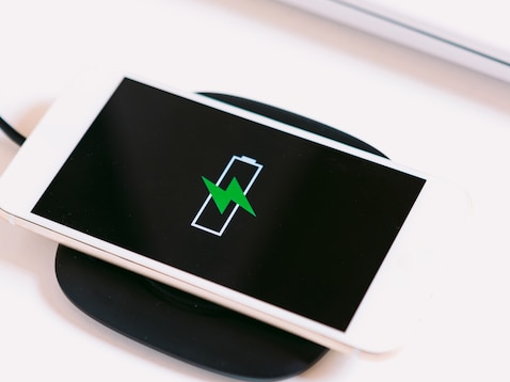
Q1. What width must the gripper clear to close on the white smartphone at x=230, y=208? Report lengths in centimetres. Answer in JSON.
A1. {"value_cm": 6.0}

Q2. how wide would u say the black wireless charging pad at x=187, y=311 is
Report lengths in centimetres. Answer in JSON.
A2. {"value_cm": 9.9}

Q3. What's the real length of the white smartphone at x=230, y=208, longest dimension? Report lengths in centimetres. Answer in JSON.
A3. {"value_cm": 13.0}

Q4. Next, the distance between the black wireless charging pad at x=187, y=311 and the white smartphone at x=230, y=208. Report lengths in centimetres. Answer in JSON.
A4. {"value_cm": 3.5}

